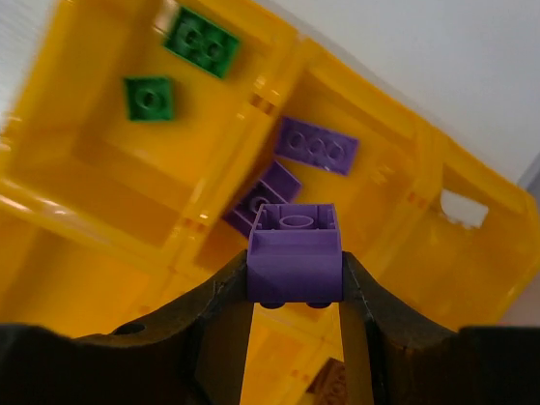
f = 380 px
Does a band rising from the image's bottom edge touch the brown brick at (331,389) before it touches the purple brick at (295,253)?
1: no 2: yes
2
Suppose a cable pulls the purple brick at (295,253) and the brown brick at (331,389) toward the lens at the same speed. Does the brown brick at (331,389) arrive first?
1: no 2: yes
1
